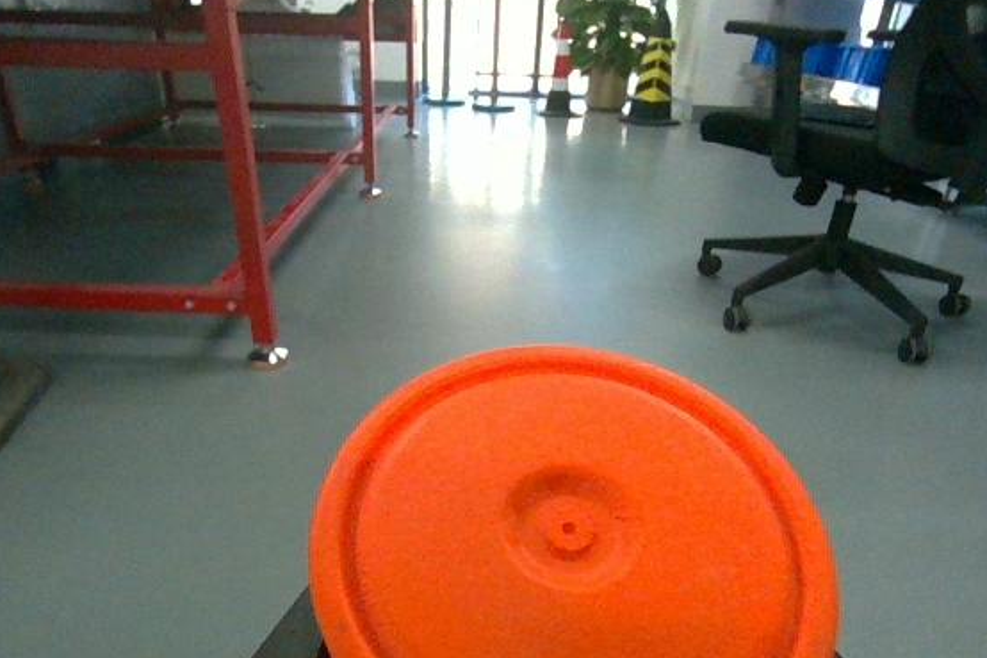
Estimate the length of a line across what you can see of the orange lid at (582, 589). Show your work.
True size ≈ 4.7 cm
Edges: (310, 589), (836, 589)
Size in pixels = 836 − 310 = 526 px
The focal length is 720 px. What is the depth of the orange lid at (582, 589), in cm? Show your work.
Depth = focal length × true size / size in pixels = 720 × 4.7 / 526 = 6.4 cm
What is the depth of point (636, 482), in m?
0.066
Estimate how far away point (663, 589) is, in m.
0.063
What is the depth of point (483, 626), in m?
0.062
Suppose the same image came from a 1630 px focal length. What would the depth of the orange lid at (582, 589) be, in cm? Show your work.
Depth = focal length × true size / size in pixels = 1630 × 4.7 / 526 = 14.6 cm
